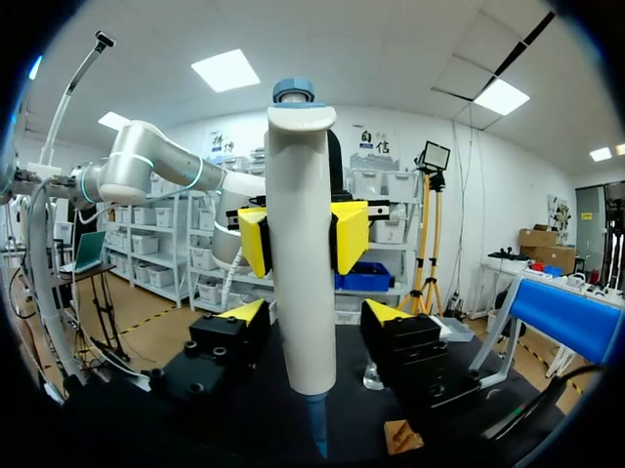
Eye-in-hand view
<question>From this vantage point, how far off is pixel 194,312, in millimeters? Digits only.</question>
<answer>1948</answer>
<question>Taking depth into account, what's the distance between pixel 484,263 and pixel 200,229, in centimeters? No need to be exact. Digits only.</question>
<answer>324</answer>
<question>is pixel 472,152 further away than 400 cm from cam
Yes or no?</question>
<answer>no</answer>
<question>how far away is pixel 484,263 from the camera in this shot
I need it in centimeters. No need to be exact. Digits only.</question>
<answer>176</answer>
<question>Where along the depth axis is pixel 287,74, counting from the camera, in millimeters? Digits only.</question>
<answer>1707</answer>
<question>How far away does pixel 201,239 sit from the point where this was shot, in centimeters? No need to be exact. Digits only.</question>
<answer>245</answer>
